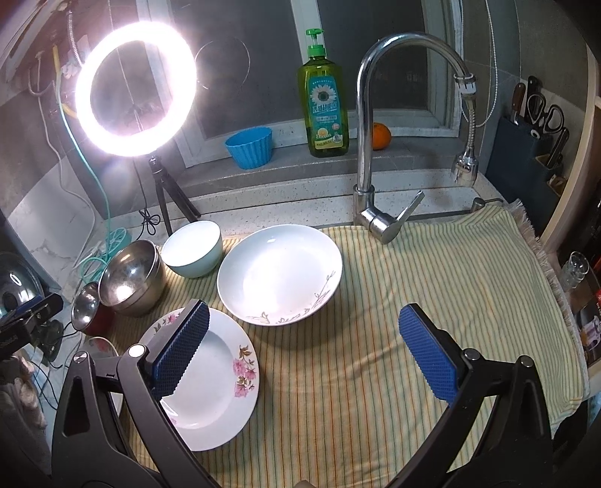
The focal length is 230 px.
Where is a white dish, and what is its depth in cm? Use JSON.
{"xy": [280, 272], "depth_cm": 35.2}
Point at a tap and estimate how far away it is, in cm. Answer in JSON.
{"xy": [366, 150], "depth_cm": 30.5}
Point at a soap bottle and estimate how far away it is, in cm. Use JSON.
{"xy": [322, 101], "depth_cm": 39.2}
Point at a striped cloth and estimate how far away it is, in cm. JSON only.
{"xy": [432, 277], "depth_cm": 29.9}
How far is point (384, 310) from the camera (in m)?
0.28
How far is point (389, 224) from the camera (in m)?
0.33
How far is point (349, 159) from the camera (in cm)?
47.5
